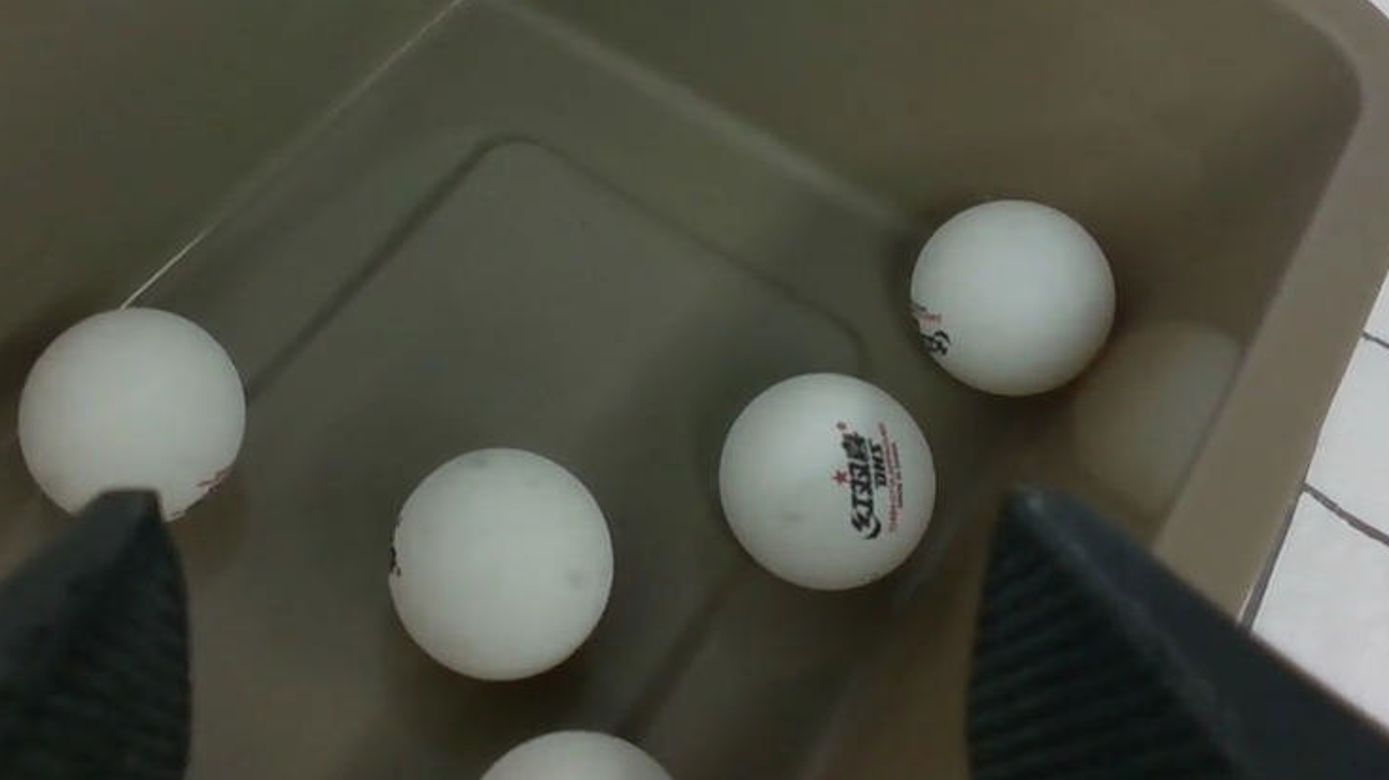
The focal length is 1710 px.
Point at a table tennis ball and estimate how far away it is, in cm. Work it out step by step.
Position in the image: (502, 555)
Opposite edges: (501, 449), (501, 678)
Size in pixels = 678 − 449 = 229 px
Real size ≈ 3.9 cm
Depth = focal length × real size / size in pixels = 1710 × 3.9 / 229 = 29.1 cm
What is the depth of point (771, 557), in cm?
31.7
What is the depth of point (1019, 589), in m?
0.108
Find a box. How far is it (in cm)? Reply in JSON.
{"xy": [485, 50], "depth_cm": 40.9}
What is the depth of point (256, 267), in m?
0.363
